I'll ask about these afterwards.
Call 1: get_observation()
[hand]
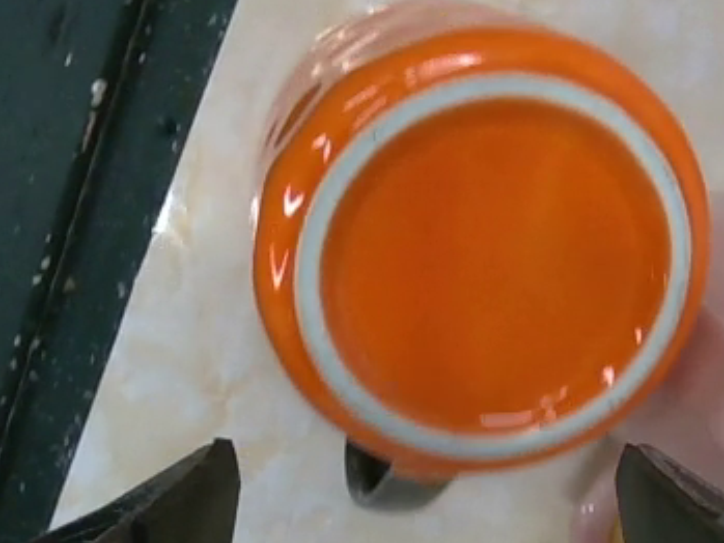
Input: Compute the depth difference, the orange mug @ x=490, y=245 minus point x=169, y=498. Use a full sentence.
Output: How much farther the orange mug @ x=490, y=245 is than point x=169, y=498 from the camera: 26 millimeters.
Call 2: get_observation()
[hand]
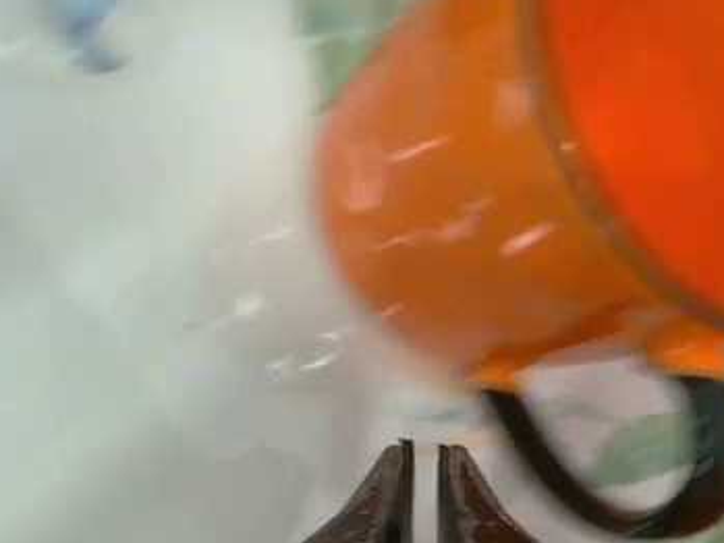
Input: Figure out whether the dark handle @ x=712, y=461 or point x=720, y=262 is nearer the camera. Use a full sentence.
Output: Of point x=720, y=262 and the dark handle @ x=712, y=461, the shallower in depth is the dark handle @ x=712, y=461.
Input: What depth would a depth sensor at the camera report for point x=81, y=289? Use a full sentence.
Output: The camera's distance to point x=81, y=289 comes out to 164 millimeters.
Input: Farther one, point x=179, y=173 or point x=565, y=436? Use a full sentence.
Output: Between point x=179, y=173 and point x=565, y=436, the more distant from the lens is point x=565, y=436.
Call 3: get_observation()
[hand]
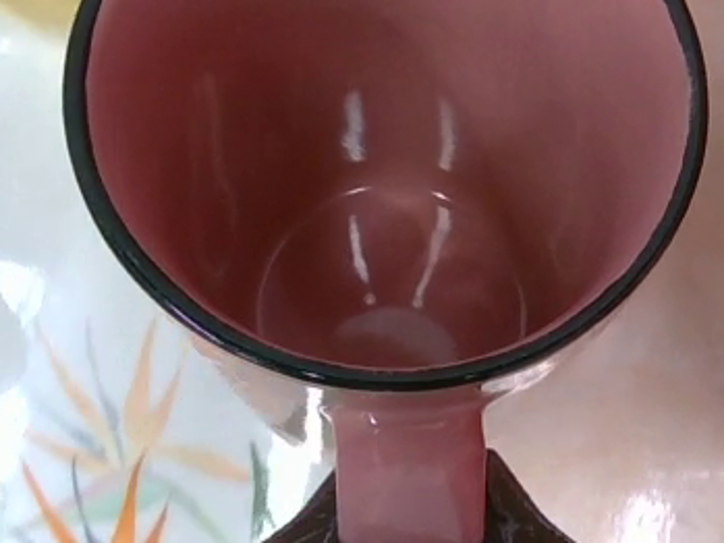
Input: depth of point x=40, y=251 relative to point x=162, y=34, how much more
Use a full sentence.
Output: The extra depth of point x=40, y=251 over point x=162, y=34 is 133 millimeters.
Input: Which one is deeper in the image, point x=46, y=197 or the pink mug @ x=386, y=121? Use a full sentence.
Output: Of the pink mug @ x=386, y=121 and point x=46, y=197, the one sitting further away is point x=46, y=197.
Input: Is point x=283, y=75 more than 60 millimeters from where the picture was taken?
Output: yes
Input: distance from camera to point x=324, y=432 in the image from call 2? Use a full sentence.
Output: Point x=324, y=432 in the image from call 2 sits 178 millimeters from the camera.
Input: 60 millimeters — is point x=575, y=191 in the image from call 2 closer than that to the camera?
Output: no
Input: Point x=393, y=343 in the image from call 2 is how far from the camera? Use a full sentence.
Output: Seen from the camera, point x=393, y=343 in the image from call 2 lies at a depth of 189 millimeters.
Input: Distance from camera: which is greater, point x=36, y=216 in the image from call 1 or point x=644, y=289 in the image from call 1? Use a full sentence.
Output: Checking point x=36, y=216 in the image from call 1 against point x=644, y=289 in the image from call 1, the farther from the camera turns out to be point x=36, y=216 in the image from call 1.
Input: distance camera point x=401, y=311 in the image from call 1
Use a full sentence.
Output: Along the camera's viewing axis, point x=401, y=311 in the image from call 1 is 141 millimeters out.
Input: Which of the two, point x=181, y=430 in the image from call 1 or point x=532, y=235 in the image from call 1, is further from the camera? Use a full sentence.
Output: Out of point x=181, y=430 in the image from call 1 and point x=532, y=235 in the image from call 1, the one further from the camera is point x=181, y=430 in the image from call 1.
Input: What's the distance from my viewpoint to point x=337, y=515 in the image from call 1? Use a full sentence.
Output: Point x=337, y=515 in the image from call 1 has a depth from the camera of 249 millimeters.
